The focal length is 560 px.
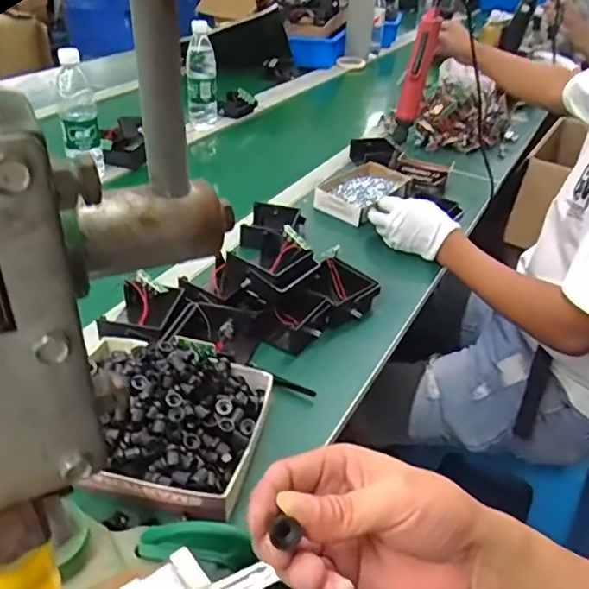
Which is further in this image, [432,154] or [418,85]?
[432,154]

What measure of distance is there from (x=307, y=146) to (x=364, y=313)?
41.91 inches

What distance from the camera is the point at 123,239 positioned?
212 millimetres

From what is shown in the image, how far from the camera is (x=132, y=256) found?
0.707 feet

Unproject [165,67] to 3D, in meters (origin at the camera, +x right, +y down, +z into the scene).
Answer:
(-0.047, -0.082, 0.201)

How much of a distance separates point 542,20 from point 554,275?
5.006 ft

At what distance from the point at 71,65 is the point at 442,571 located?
96.8 centimetres

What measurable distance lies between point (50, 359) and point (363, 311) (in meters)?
0.601

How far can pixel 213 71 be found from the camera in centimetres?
124.1

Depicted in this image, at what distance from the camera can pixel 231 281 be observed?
0.710m

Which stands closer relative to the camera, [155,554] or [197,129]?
[155,554]

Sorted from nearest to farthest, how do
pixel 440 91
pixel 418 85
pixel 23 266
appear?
pixel 23 266 → pixel 418 85 → pixel 440 91

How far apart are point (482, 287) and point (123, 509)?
0.552m

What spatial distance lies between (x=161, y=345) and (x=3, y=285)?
1.486ft

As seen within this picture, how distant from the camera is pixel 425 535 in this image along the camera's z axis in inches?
10.68

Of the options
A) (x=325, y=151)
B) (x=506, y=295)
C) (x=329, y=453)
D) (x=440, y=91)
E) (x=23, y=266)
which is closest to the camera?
(x=23, y=266)

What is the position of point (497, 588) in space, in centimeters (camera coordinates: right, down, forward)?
(10.6, 15.4, 29.1)

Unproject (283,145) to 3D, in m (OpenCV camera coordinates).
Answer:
(-0.032, -0.444, 1.657)

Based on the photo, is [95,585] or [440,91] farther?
[440,91]

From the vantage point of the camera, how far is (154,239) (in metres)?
0.218

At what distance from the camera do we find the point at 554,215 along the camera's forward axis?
0.793 metres

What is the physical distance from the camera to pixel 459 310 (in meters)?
1.164

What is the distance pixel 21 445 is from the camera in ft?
0.608
